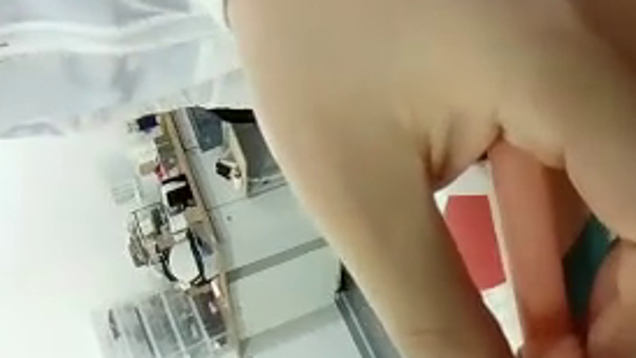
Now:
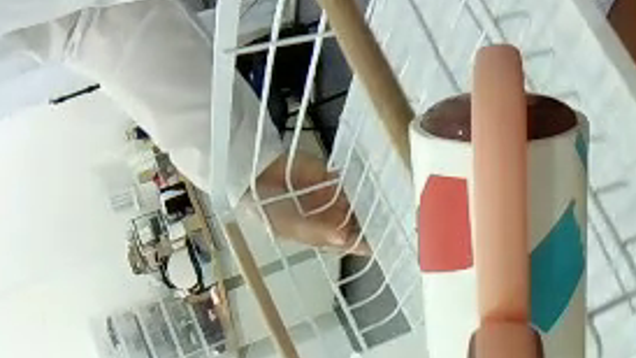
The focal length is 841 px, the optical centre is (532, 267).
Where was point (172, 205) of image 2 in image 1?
[174, 197]
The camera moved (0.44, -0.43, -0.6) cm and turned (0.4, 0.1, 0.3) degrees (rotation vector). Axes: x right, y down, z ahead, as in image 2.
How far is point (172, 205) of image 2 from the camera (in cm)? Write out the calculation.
Same point in image 1: (174, 197)
Lens distortion: too large to triangulate
Depth ~ 424.0 cm
